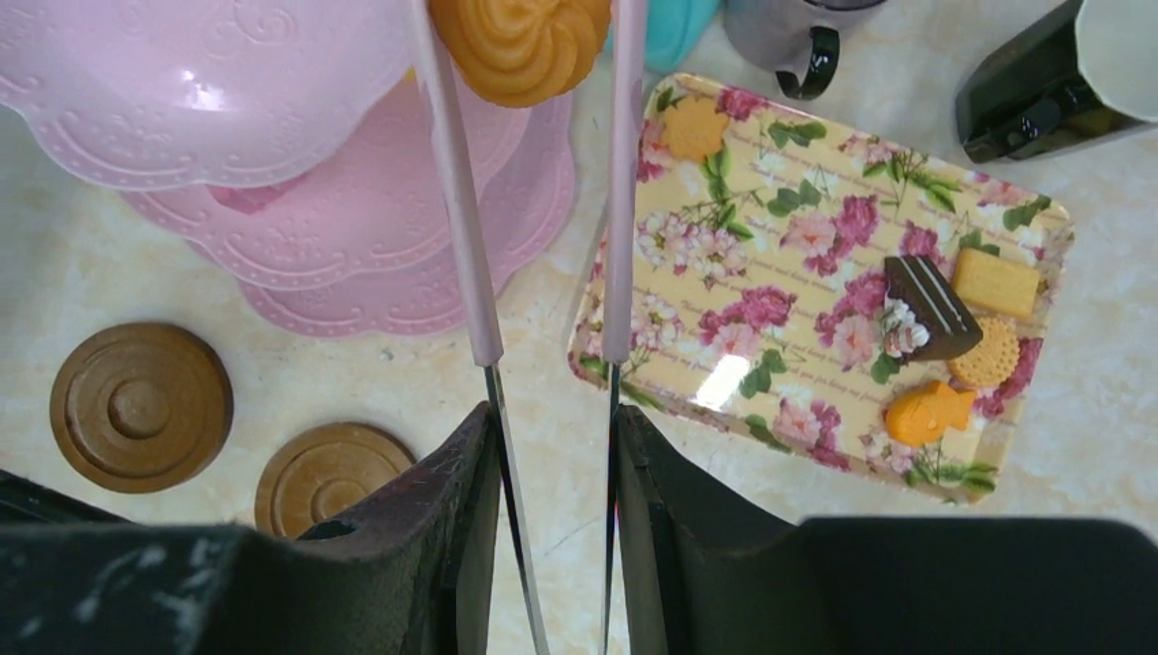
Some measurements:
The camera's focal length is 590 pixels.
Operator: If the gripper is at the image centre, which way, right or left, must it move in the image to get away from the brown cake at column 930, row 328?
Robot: left
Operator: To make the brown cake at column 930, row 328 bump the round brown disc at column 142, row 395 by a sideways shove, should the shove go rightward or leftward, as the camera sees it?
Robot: leftward
